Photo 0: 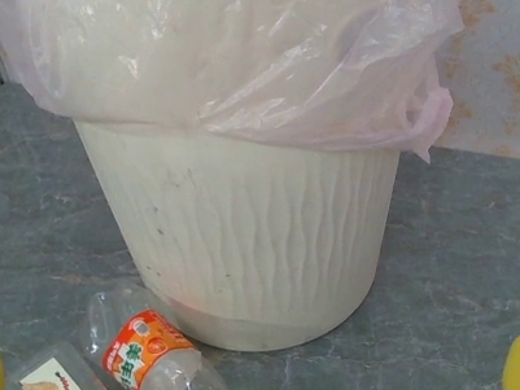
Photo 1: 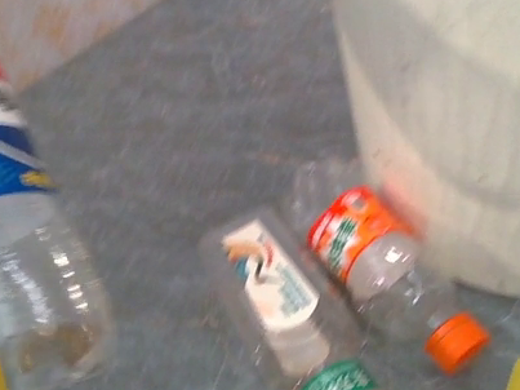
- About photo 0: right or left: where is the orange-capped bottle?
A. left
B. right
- A. left
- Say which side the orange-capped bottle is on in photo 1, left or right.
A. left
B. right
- B. right
